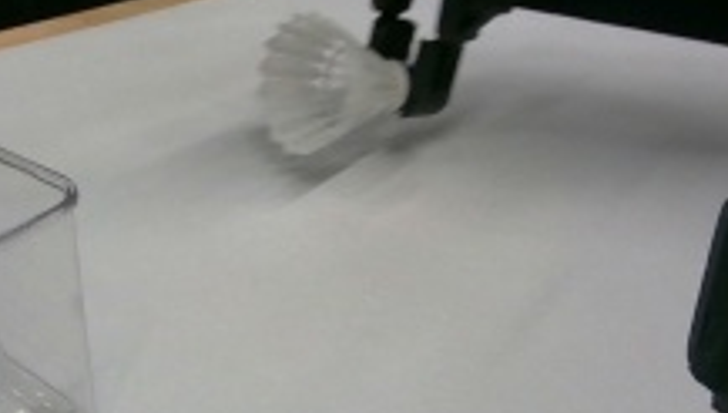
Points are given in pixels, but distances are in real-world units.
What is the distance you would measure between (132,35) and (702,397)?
16.70 inches

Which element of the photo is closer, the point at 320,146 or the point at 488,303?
the point at 488,303

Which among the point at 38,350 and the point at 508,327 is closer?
the point at 38,350

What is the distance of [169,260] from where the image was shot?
272mm

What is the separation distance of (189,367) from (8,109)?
0.235m

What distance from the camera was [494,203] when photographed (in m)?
0.340

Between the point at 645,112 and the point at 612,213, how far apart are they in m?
0.143

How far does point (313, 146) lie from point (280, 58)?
0.142 feet

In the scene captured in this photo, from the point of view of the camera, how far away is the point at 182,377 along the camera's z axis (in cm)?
21.8

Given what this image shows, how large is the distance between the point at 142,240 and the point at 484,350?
0.445 ft

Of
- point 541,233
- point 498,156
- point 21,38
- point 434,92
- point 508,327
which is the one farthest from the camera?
point 21,38

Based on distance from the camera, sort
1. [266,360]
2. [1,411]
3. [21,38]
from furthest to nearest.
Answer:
[21,38], [266,360], [1,411]

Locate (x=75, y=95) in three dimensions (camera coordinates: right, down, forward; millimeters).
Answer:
(-169, -65, 405)

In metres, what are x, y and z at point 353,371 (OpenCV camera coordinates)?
(-0.004, 0.052, 0.230)

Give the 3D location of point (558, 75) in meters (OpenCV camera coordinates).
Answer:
(0.129, -0.089, 0.511)

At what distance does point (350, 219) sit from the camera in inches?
12.29

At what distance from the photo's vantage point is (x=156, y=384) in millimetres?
214

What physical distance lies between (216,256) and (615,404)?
0.146m

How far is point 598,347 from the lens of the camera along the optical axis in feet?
0.840

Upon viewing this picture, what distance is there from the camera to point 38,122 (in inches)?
14.45

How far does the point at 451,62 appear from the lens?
34.5 cm

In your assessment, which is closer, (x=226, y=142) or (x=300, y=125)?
(x=300, y=125)

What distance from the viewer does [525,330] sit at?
26.0cm
